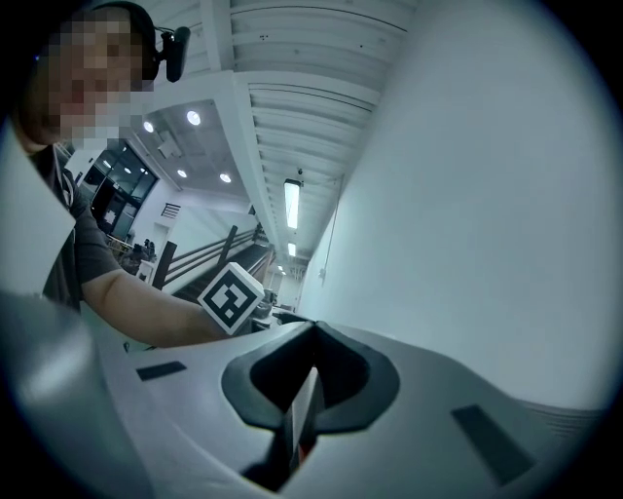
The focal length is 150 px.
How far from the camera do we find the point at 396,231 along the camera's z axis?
39.7 centimetres

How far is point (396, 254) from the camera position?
1.228 ft

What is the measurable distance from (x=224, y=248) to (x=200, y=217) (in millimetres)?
1489

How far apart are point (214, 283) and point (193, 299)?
11.104 ft

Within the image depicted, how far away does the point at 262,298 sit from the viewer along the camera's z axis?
16.0 cm

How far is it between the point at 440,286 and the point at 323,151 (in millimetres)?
1725

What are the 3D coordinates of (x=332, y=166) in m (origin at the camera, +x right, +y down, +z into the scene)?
(0.221, -1.002, 1.649)

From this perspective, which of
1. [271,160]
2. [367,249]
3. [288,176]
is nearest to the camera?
[367,249]

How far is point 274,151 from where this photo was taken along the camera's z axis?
1596mm

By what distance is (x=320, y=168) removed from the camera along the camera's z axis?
1716 millimetres

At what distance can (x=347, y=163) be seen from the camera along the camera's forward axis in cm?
155.4

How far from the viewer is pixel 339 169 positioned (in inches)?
65.50

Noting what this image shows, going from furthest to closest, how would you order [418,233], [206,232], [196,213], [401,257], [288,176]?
1. [206,232]
2. [196,213]
3. [288,176]
4. [401,257]
5. [418,233]

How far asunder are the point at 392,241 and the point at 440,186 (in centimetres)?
20.2

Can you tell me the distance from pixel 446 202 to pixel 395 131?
0.50 metres

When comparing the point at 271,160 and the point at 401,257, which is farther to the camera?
the point at 271,160

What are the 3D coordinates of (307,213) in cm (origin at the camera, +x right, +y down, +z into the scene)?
(-13.9, -67.0, 281.2)

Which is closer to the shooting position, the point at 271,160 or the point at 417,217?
the point at 417,217

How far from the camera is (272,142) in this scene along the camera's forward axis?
1478mm

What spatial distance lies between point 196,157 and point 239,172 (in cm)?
536.1

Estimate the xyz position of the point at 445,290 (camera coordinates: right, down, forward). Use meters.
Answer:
(0.225, 0.073, 0.197)

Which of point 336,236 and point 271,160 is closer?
point 336,236

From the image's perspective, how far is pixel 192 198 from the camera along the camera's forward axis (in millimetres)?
5467
